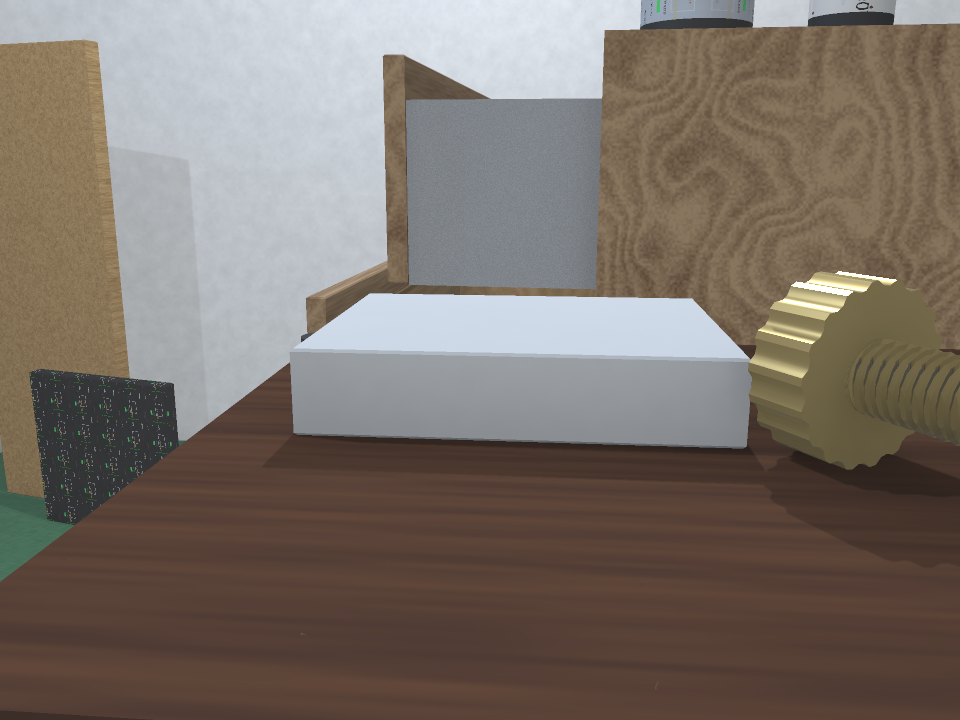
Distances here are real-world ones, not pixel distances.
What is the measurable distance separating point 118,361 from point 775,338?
2963 mm

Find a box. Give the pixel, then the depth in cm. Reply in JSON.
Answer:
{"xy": [523, 372], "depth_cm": 22.9}

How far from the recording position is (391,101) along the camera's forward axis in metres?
0.469

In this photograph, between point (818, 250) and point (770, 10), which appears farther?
point (770, 10)

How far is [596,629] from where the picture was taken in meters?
0.141

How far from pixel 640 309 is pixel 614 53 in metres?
0.200

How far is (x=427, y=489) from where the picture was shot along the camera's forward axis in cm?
20.0

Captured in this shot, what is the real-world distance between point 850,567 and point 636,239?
313mm

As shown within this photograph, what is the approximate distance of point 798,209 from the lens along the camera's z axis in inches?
17.38

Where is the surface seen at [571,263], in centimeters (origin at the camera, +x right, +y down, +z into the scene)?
(5.1, -5.4, 47.7)

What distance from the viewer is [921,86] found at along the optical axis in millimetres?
420

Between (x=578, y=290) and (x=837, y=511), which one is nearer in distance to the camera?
(x=837, y=511)

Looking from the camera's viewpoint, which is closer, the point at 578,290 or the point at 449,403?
the point at 449,403

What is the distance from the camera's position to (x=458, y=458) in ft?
0.725

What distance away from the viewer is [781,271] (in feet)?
1.475

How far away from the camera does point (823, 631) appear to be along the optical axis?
14.0 cm

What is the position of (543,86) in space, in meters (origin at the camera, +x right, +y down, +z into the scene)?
(0.255, -1.097, 3.410)

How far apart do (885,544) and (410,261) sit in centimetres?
35.3
